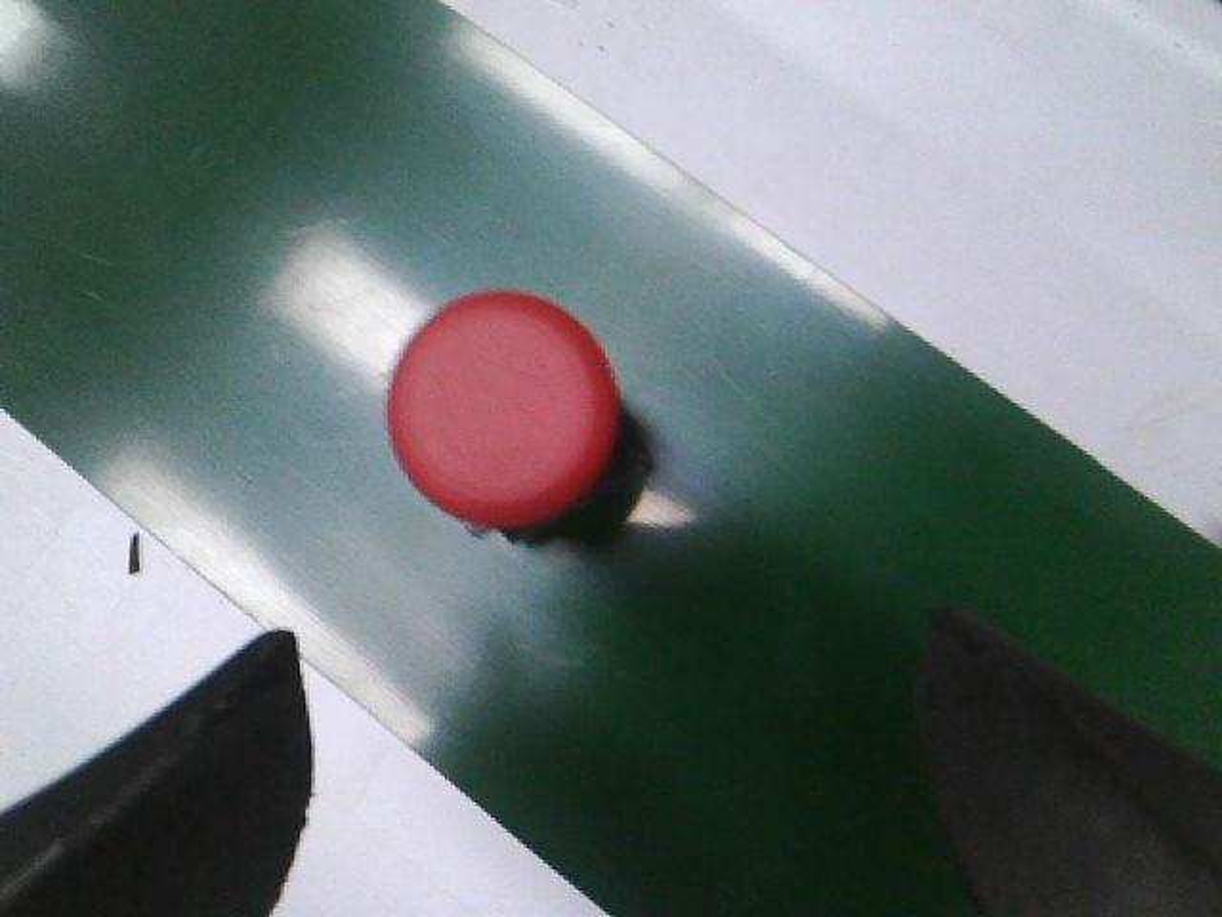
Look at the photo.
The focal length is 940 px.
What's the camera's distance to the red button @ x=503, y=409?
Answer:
13.6 cm
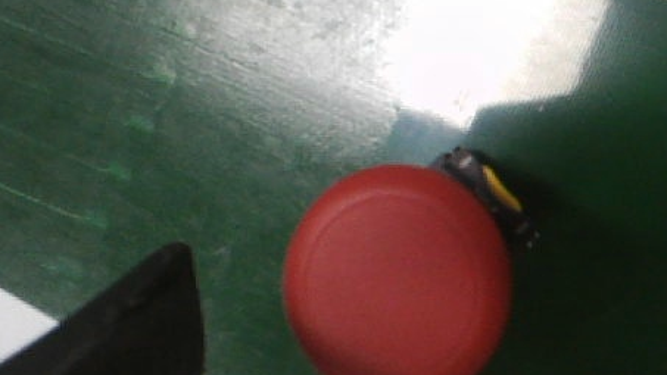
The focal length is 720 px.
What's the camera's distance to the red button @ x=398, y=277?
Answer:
11.3 cm
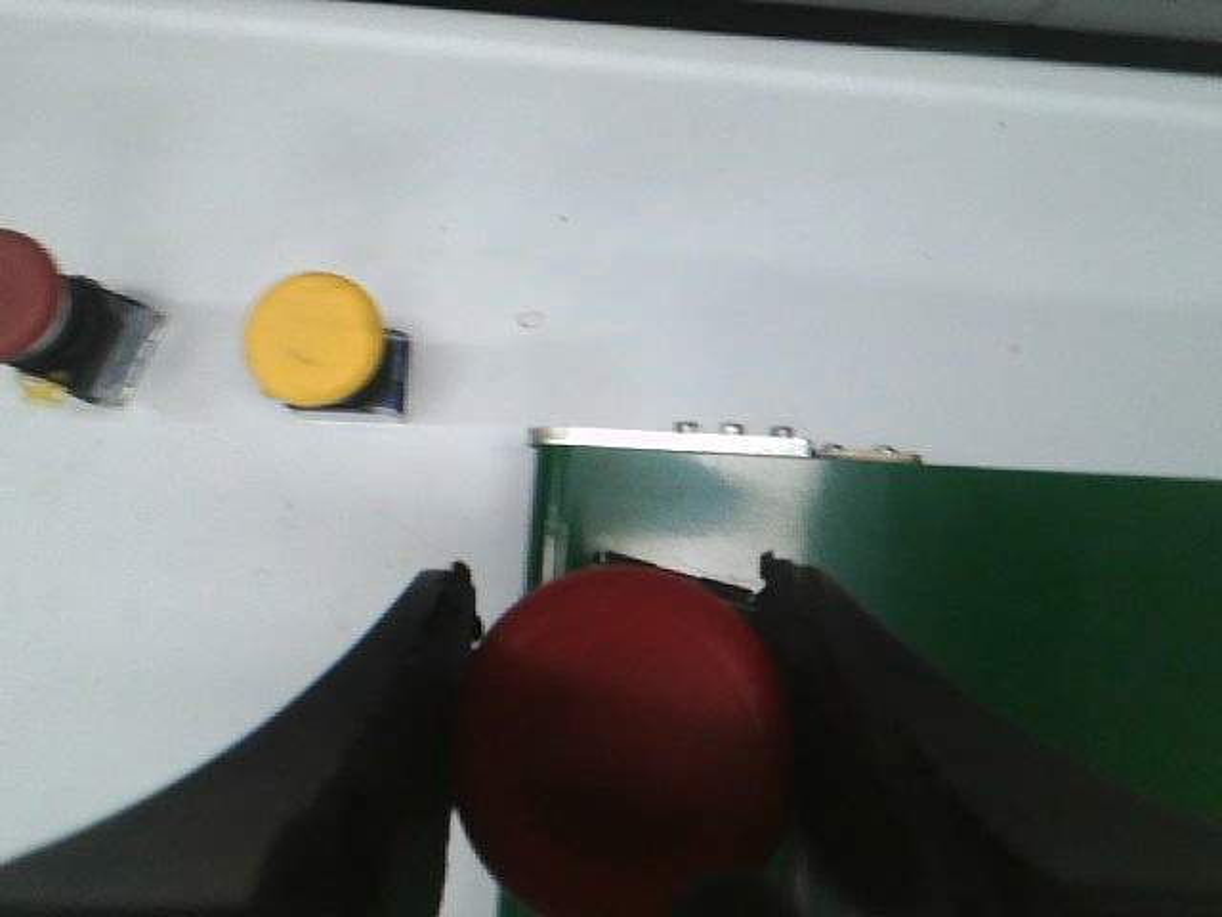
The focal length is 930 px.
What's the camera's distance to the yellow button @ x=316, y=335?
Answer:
25.9 cm
